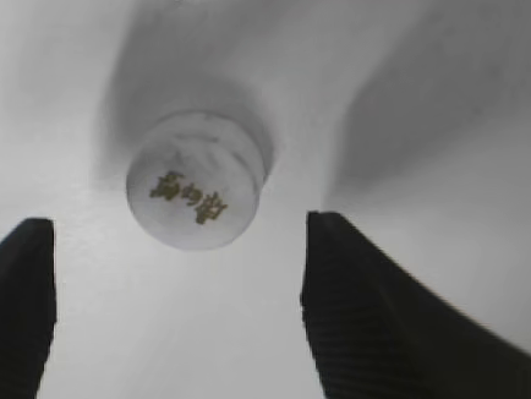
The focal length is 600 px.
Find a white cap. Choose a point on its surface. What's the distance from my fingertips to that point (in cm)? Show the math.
Where the fingertips would meet: at (180, 259), depth: about 12.1 cm
White cap: at (196, 178), depth: about 12.4 cm
Ahead = object depth - fingertip depth = 12.4 - 12.1 = 0.3 cm
Right of the fingertips: about 0.3 cm
Down from the fingertips: about -1.6 cm
Straight-line distance = sqrt(ahead^2 + right^2 + down^2) = sqrt(0.3^2 + 0.3^2 + (-1.6)^2) = 1.7 cm
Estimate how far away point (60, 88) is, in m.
0.134
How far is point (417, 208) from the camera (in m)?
0.131
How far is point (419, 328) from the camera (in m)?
0.079
